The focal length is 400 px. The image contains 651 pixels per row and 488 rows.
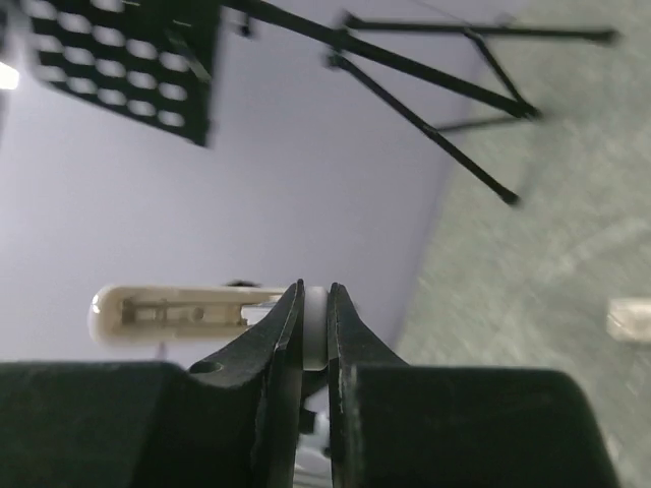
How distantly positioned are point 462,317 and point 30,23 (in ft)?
2.351

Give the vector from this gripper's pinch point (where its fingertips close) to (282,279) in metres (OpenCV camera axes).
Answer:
(-0.098, 0.057, 0.667)

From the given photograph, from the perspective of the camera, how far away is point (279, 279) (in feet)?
2.677

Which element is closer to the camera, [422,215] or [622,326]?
[622,326]

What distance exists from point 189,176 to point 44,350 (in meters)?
0.438

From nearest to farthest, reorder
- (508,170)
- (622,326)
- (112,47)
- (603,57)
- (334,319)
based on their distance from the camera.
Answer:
(334,319), (622,326), (603,57), (112,47), (508,170)

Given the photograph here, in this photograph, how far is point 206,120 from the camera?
1.742 ft

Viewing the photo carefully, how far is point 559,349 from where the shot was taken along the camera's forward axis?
0.404 metres

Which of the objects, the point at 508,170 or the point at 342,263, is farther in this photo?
the point at 342,263

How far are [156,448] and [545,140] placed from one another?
1.977 feet

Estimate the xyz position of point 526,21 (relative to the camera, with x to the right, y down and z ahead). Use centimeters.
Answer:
(33.3, -37.9, 68.2)

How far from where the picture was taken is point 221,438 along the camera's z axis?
0.043 metres

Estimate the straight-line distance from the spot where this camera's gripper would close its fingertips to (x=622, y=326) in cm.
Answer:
30.5

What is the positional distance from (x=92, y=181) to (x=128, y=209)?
0.085 metres

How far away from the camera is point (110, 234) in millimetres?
767

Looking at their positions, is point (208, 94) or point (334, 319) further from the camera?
point (208, 94)

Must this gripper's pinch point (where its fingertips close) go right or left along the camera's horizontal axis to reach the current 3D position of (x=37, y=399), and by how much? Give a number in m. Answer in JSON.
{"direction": "left", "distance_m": 0.019}

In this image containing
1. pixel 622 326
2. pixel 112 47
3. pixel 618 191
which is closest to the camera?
pixel 622 326

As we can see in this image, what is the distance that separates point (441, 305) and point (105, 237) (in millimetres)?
641

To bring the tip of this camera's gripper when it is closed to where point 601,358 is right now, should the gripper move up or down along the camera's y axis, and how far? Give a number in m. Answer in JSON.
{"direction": "down", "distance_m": 0.086}

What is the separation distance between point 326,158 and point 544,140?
0.412m

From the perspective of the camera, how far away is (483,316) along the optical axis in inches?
21.65

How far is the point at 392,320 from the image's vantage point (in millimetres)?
852

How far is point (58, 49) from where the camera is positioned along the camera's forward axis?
523mm

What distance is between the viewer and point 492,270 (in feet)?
1.846

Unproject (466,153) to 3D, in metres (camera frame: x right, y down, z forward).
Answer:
(0.256, -0.171, 0.767)

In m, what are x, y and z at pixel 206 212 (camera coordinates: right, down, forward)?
(-0.249, -0.057, 0.789)
